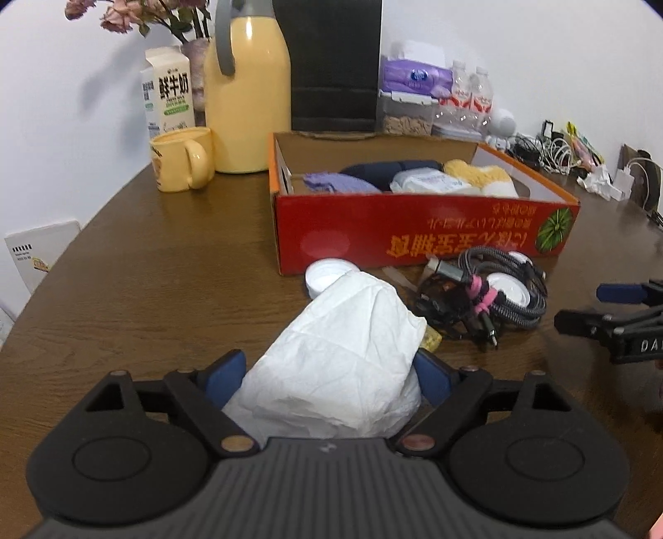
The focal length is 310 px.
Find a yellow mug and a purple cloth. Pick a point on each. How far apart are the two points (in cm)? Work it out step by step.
Yellow mug: at (182, 154), depth ≈ 36.3 cm
Purple cloth: at (332, 182), depth ≈ 28.5 cm
Gap in the image plane ≈ 21.5 cm
Depth gap = 36.3 - 28.5 = 7.8 cm
Total distance = √(gap in the image plane² + depth gap²) = √(21.5² + 7.8²) = 22.9 cm
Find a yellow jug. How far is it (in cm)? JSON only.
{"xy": [247, 59], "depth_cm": 34.1}
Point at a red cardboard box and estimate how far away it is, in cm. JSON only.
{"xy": [376, 229], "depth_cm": 23.0}
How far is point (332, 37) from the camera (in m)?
0.45
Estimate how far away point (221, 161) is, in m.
0.43
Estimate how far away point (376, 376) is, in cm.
11.9
